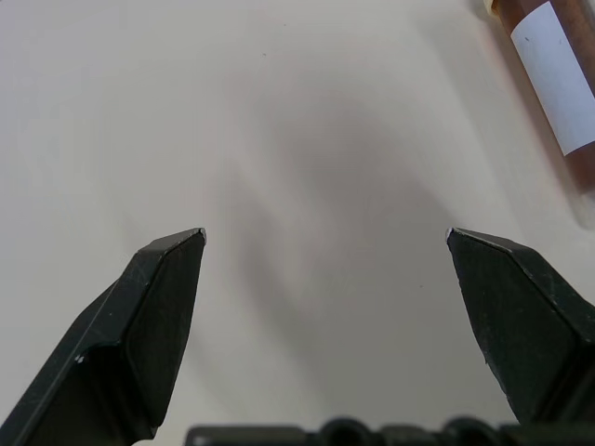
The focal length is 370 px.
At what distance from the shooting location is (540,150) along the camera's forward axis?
5.52 inches

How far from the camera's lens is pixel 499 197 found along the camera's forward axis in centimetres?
14.0

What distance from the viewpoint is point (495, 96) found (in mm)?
148

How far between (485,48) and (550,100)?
0.036m

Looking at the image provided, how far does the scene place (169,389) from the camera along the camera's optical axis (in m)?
0.075

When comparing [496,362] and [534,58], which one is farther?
[534,58]

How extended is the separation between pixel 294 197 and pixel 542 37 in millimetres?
111

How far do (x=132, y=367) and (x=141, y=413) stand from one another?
12 millimetres

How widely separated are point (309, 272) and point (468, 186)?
7.1 centimetres

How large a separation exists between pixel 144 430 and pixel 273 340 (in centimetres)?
8.0

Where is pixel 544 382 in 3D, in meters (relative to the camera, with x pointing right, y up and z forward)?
(0.045, -0.029, 0.066)

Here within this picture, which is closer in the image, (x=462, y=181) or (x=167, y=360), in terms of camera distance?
(x=167, y=360)

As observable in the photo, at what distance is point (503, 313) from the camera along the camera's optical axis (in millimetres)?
78

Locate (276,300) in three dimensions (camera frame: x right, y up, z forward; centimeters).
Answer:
(-0.9, -3.1, 15.0)

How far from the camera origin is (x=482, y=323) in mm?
87

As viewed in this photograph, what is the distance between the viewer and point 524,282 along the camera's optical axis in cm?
7.0

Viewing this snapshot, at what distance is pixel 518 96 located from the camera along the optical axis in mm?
146

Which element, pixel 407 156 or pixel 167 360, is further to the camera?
pixel 407 156

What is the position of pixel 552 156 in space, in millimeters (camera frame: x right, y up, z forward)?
(98, 26, 139)

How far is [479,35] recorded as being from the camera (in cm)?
15.4

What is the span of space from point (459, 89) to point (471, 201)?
0.157 ft
